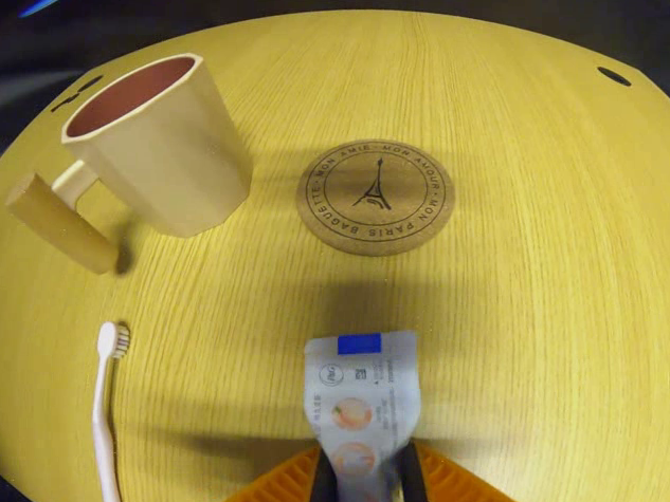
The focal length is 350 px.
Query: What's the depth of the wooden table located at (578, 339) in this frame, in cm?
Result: About 15.3 cm.
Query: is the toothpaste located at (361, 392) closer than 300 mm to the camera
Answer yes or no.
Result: Yes.
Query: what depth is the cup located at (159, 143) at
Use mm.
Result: About 141 mm.
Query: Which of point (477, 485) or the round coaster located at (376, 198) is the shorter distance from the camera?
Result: Point (477, 485).
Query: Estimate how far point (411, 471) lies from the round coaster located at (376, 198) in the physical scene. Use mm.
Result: About 172 mm.
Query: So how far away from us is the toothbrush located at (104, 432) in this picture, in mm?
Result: About 143 mm.
